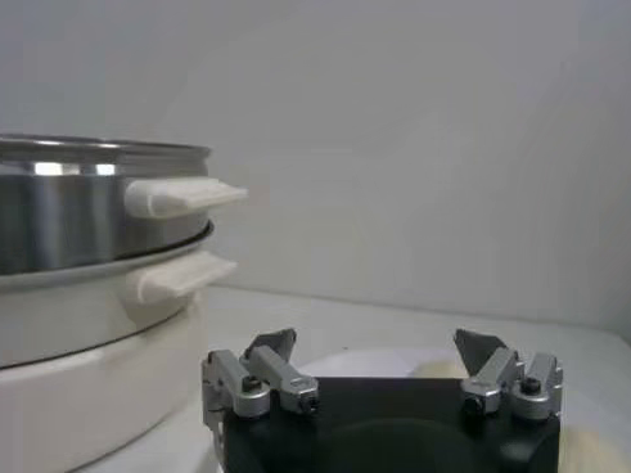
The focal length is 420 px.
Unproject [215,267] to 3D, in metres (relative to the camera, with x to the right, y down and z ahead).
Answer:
(-0.077, 0.024, 0.337)

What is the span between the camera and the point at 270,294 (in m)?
0.656

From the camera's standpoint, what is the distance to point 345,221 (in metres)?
0.613

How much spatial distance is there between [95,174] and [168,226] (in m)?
0.066

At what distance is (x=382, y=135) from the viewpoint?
0.576 metres

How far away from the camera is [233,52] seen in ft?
2.037

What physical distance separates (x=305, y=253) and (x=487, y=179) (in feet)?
0.927

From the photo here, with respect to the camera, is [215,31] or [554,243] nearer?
[554,243]

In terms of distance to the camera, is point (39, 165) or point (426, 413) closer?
point (426, 413)

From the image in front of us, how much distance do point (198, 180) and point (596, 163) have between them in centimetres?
48.4

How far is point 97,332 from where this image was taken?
11.20 inches

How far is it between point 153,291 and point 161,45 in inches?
19.81

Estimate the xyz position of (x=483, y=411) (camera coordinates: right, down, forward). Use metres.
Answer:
(0.057, 0.060, 0.138)

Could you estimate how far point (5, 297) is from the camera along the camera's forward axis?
248 millimetres

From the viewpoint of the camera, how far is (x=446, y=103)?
54.3 centimetres

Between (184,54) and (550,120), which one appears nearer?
(550,120)

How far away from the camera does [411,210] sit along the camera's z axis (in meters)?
0.583

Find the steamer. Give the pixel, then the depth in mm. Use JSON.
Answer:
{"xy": [57, 206], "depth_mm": 249}
